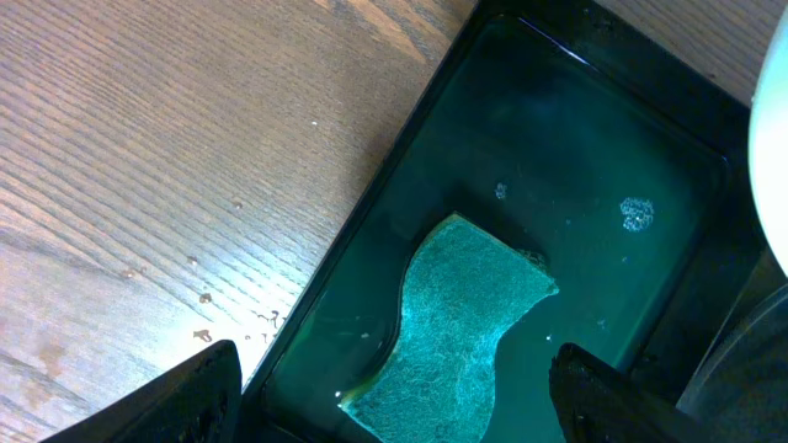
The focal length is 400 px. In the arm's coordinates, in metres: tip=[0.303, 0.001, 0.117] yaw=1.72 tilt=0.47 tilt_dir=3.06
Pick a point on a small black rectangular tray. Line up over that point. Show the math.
Small black rectangular tray: pixel (368, 234)
Where the gripper would land: (369, 282)
Gap right in the image ≈ 0.000 m
Gap up in the image ≈ 0.026 m
Image right, in the arm's axes = (cos(yaw), sin(yaw)) = (cos(1.72), sin(1.72)) = (-0.149, 0.989)
Image up, in the arm's axes = (-sin(yaw), cos(yaw)) = (-0.989, -0.149)
Move = gap right × image right + gap up × image up = 0.000 × (-0.149, 0.989) + 0.026 × (-0.989, -0.149) = (-0.026, -0.004) m
New position = tip + move = (0.303, 0.001) + (-0.026, -0.004) = (0.277, -0.003) m
Distance to move = √((-0.026)² + (-0.004)²) = 0.026 m
Lined up before the move (within 0.02 m)? 0.026 ≥ 0.02, so no
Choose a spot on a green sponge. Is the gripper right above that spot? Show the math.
Green sponge: pixel (456, 326)
Where the gripper would land: (369, 282)
Gap right in the image ≈ 0.043 m
Gap up in the image ≈ -0.019 m
Image right, in the arm's axes = (cos(yaw), sin(yaw)) = (cos(1.72), sin(1.72)) = (-0.149, 0.989)
Image up, in the arm's axes = (-sin(yaw), cos(yaw)) = (-0.989, -0.149)
Move = gap right × image right + gap up × image up = 0.043 × (-0.149, 0.989) + (-0.019) × (-0.989, -0.149) = (0.012, 0.045) m
New position = tip + move = (0.303, 0.001) + (0.012, 0.045) = (0.315, 0.046) m
Distance to move = √(0.012² + 0.045²) = 0.047 m
Lined up (within 0.02 m)? 0.047 ≥ 0.02, so no
